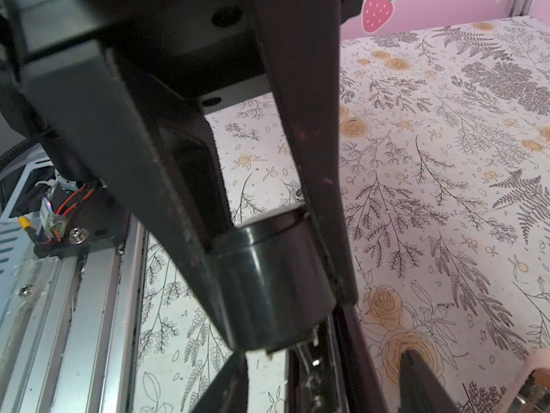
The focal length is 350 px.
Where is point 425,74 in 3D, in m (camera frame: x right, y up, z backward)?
(0.230, 0.188, -0.487)

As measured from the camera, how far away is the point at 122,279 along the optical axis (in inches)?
12.23

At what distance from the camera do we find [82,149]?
0.084 metres

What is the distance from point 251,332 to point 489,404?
21.5cm

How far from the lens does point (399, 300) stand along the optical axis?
0.266 metres

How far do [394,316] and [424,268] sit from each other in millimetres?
51

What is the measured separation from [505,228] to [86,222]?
380 millimetres

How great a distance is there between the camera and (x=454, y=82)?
465 mm

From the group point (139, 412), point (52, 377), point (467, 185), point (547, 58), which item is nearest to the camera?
point (139, 412)

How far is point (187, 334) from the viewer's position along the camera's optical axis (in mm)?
273

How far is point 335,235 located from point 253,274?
22mm

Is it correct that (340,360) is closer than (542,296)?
Yes

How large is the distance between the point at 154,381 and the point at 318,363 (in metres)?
0.202

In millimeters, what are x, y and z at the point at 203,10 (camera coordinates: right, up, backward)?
(-15, 41, -78)

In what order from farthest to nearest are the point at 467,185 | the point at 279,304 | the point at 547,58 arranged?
the point at 547,58, the point at 467,185, the point at 279,304

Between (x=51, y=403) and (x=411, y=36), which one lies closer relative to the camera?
(x=51, y=403)

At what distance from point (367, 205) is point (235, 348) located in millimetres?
270

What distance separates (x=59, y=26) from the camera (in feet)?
0.249

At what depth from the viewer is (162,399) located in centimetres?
24.7

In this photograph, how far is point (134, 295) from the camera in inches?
11.76

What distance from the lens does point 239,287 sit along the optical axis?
0.081 metres

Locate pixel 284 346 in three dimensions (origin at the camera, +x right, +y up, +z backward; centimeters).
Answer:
(0.3, -2.8, -7.9)

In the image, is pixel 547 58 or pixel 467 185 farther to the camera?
pixel 547 58
